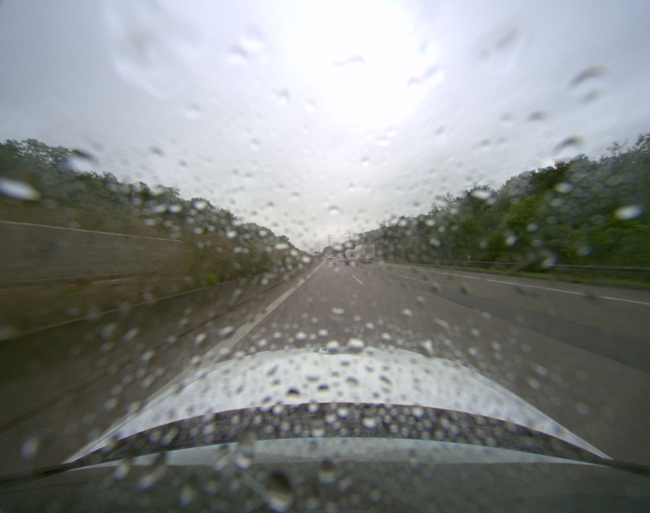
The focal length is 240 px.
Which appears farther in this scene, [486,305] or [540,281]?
[540,281]

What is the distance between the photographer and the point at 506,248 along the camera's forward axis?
76.9ft

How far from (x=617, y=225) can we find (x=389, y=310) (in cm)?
1964

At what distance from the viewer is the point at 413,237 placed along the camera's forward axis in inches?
3087

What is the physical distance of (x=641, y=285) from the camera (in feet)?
31.8

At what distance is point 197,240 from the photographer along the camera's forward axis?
7.32 meters

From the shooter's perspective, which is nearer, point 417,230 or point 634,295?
point 634,295

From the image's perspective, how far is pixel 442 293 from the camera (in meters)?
9.53

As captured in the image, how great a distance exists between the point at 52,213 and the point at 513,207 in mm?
29087

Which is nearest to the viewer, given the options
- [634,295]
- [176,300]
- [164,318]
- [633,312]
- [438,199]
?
[164,318]

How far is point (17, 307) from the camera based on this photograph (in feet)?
9.26

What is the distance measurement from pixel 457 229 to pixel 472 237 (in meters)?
2.73

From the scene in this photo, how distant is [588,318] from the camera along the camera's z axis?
553 centimetres

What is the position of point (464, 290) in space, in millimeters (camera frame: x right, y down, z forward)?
(5752, 1475, 10344)

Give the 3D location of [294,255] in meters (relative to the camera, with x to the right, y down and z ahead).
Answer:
(-2.78, 0.05, 19.45)

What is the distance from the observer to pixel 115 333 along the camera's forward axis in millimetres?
3555

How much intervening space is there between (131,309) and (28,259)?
1.41m

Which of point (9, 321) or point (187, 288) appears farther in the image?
point (187, 288)

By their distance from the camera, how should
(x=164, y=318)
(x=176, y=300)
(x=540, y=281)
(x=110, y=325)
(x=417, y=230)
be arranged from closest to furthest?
(x=110, y=325)
(x=164, y=318)
(x=176, y=300)
(x=540, y=281)
(x=417, y=230)

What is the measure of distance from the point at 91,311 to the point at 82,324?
78 cm

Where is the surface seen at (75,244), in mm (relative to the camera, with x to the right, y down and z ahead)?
(-3828, -162, 3661)

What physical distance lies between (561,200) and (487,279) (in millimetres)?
32968

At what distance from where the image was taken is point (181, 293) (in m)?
5.33
